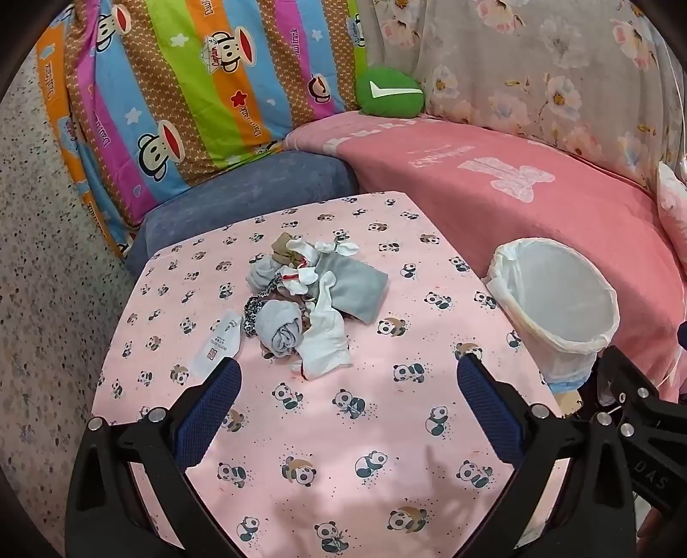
For this image, determine the depth of the spot at pixel (326, 57).
Answer: 86.8 centimeters from the camera.
depth of the spot at pixel (536, 305)
Answer: It's 46.2 centimeters away.
Who is nearer to the camera, the spot at pixel (546, 128) or the spot at pixel (363, 284)?
Answer: Closer: the spot at pixel (363, 284)
Estimate the distance that separates the spot at pixel (493, 308) and the spot at pixel (546, 128).
Answer: It comes to 94.2 centimeters.
What distance is the spot at pixel (292, 247) from the camera at?
Answer: It's roughly 32.8 centimeters from the lens.
Let me know the depth of the spot at pixel (493, 308).
Answer: Depth: 31.7 centimeters.
How far from the camera would you say the spot at pixel (271, 241) is?
Answer: The depth is 49.0 centimeters.
how far away is the spot at pixel (363, 284) from the spot at pixel (271, 241)
Answer: The distance is about 24.3 centimeters.
